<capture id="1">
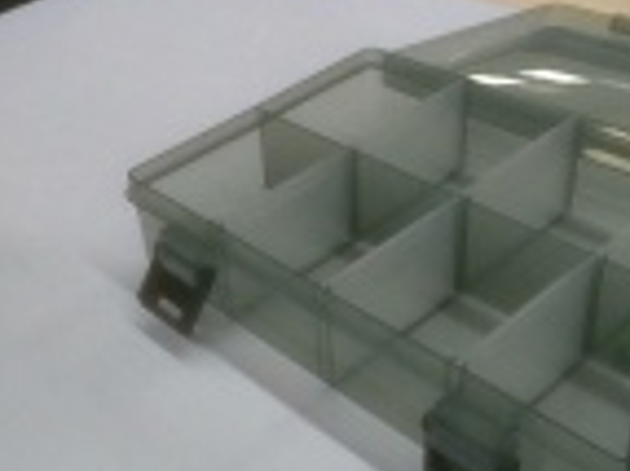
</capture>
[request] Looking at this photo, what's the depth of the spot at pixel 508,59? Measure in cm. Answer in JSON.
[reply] {"value_cm": 45.5}
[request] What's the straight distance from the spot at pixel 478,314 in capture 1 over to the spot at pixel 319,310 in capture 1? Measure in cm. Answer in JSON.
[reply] {"value_cm": 7.0}
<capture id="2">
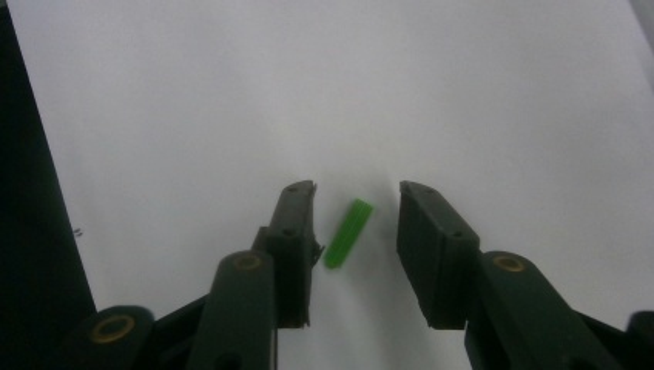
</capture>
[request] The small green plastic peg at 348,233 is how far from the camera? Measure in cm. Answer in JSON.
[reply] {"value_cm": 11.5}
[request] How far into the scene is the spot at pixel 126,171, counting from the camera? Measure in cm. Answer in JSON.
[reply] {"value_cm": 12.3}
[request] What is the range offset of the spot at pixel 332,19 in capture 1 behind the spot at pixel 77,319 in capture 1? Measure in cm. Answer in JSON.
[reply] {"value_cm": 19.5}
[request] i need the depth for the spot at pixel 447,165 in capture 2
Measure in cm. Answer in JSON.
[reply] {"value_cm": 11.7}
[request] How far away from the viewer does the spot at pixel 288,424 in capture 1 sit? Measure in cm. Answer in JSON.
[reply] {"value_cm": 29.1}
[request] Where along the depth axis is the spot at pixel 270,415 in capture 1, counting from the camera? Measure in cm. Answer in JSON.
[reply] {"value_cm": 29.4}
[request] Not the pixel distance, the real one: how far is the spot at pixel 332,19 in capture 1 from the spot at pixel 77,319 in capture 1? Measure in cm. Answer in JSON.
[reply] {"value_cm": 26.1}
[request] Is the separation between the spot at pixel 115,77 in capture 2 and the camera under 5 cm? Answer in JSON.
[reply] {"value": false}
